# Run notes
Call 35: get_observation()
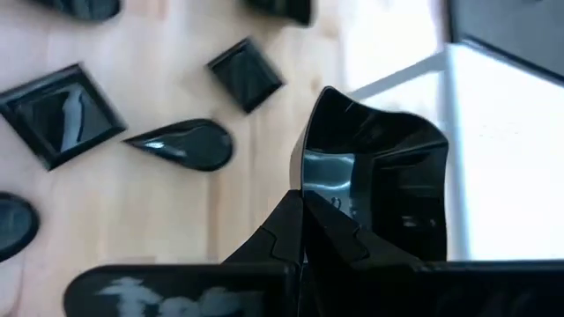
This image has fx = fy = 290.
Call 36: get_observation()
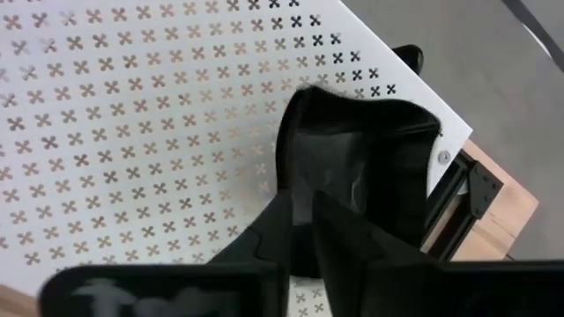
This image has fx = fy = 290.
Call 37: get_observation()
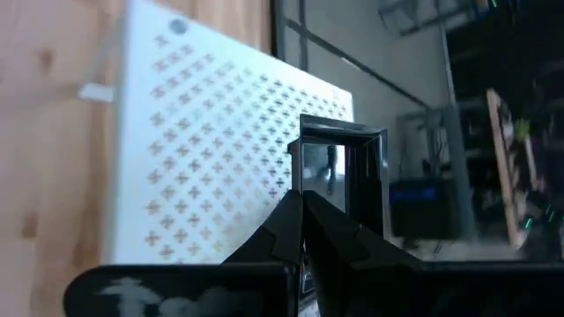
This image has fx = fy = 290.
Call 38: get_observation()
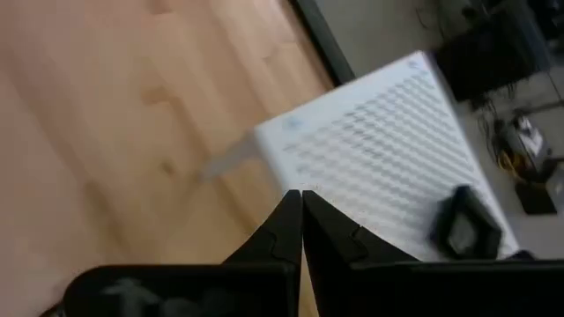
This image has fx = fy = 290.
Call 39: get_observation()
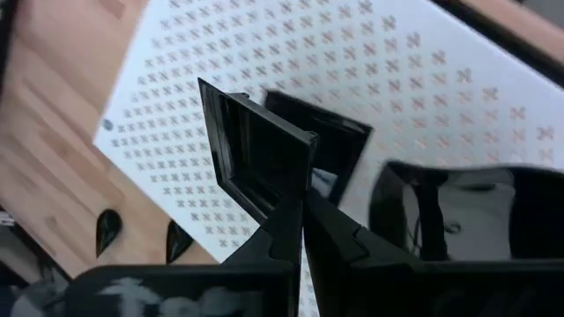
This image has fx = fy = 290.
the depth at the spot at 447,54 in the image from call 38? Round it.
235 centimetres
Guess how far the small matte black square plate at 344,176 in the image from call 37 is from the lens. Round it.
13 centimetres
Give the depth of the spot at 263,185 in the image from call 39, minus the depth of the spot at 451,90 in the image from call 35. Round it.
-8 centimetres
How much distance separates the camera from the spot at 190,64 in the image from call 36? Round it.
15 centimetres
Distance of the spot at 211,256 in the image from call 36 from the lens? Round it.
17 centimetres
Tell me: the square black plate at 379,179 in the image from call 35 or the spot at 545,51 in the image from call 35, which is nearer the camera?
the square black plate at 379,179 in the image from call 35
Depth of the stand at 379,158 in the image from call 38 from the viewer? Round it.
23 centimetres
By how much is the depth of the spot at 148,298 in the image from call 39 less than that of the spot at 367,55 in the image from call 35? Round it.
36 centimetres
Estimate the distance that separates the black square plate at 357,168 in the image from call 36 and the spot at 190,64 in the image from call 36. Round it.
11 centimetres
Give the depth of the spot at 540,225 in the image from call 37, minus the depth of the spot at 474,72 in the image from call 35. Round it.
224 centimetres
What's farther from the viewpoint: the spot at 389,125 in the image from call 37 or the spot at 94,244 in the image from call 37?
the spot at 389,125 in the image from call 37
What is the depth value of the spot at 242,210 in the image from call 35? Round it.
29 centimetres
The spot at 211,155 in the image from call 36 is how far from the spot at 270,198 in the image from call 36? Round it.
4 centimetres
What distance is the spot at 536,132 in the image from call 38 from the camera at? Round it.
261 centimetres
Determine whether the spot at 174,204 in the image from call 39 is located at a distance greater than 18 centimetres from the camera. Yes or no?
yes
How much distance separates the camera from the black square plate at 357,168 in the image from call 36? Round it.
18 centimetres
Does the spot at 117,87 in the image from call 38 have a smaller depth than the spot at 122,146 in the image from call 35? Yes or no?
no
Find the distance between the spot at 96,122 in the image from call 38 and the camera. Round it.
27 centimetres
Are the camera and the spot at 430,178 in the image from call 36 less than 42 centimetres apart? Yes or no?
yes
